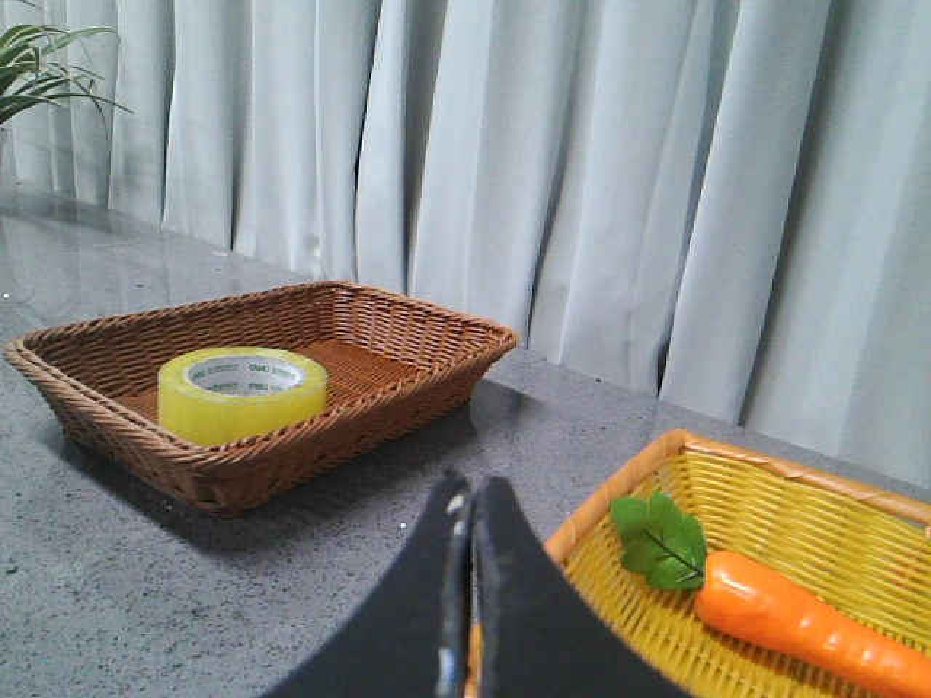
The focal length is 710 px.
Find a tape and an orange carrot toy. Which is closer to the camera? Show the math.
Tape: at (205, 393), depth ≈ 45.2 cm
Orange carrot toy: at (748, 602), depth ≈ 35.6 cm
Depths: 35.6 < 45.2
Answer: orange carrot toy
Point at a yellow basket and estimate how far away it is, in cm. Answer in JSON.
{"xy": [848, 538], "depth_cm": 41.5}
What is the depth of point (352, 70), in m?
0.86
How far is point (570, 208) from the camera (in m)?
0.75
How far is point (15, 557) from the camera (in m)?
0.38
